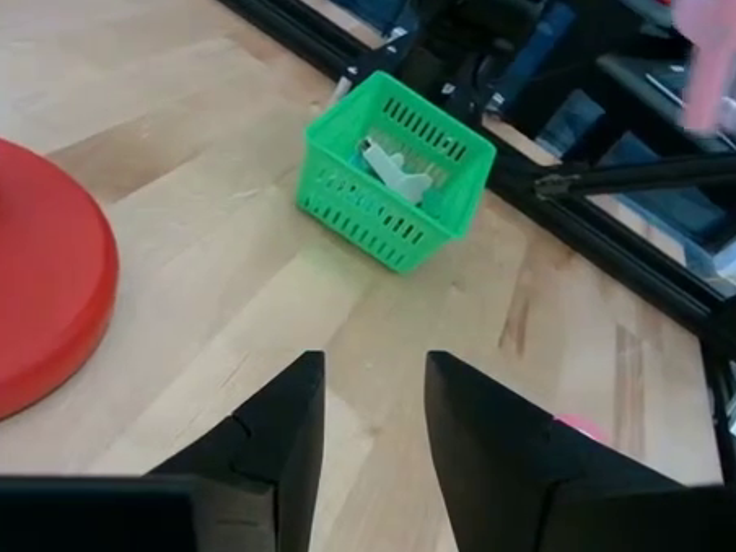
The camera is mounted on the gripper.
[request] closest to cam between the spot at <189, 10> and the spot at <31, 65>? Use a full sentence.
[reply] Comparing the spot at <189, 10> with the spot at <31, 65>, the nearer to the camera is the spot at <31, 65>.
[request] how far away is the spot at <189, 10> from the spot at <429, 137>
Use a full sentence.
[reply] Measured in 3D, the distance from the spot at <429, 137> to the spot at <189, 10> is 25.6cm.
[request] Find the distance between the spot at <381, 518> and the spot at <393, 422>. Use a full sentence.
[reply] The distance of the spot at <381, 518> from the spot at <393, 422> is about 5.2cm.
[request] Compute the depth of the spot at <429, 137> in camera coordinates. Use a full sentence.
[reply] The range from the camera to the spot at <429, 137> is 44.5cm.
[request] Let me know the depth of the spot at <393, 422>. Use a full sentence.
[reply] The spot at <393, 422> sits 28.2cm from the camera.
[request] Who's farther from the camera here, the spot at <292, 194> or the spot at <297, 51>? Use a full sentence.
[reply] Seen from the camera, of the spot at <292, 194> and the spot at <297, 51> the further one is the spot at <297, 51>.
